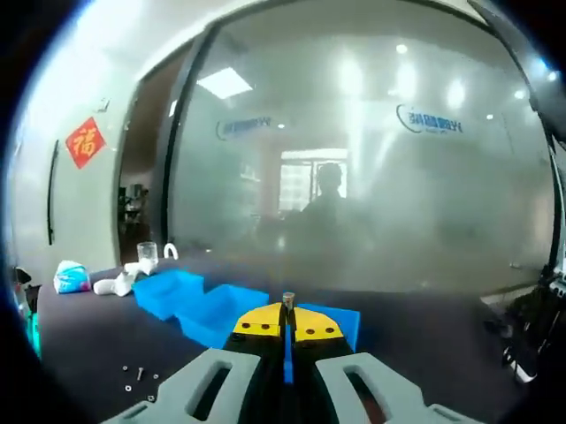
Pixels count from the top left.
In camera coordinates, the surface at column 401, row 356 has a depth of 207 mm.
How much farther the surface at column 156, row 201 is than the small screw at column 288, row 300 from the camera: 589 mm.
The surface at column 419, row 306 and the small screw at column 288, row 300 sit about 437 mm from each other.
